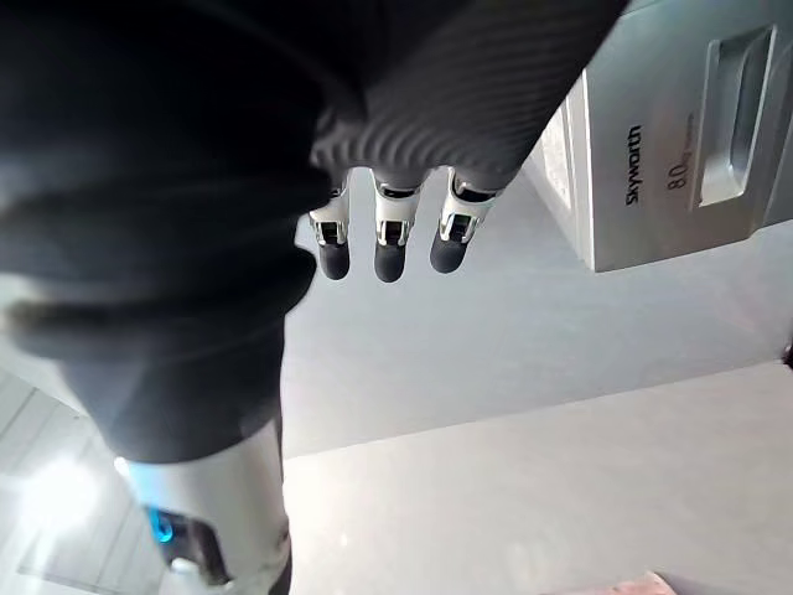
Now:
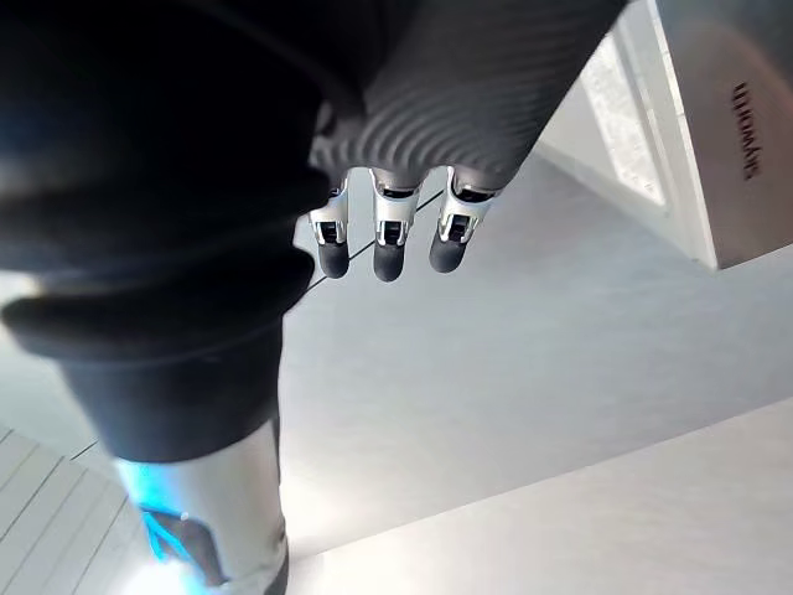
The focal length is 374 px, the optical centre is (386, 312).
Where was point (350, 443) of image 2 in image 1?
hidden
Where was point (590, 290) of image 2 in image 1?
[510, 270]
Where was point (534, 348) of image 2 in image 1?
[454, 314]
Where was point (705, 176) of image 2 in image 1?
[597, 195]
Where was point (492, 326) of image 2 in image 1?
[420, 289]
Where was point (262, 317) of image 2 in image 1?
on the gripper
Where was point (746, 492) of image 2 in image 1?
[597, 453]
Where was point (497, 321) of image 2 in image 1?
[425, 285]
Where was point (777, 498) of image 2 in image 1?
[620, 461]
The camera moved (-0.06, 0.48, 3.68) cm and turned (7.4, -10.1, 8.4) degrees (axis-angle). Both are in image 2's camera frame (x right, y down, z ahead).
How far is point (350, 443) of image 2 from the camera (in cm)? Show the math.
In image 1: hidden, so can't triangulate
Depth by eye ~ 133.9 cm
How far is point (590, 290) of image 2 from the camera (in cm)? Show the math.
In image 1: (510, 270)
Lens distortion: small
Without the rotation = (510, 270) rotated by (-7.4, 10.1, -8.4) degrees = (582, 293)
Parallax in x = 582 - 590 = -8 px, too small to triangulate
Depth by eye ~ 92.7 cm
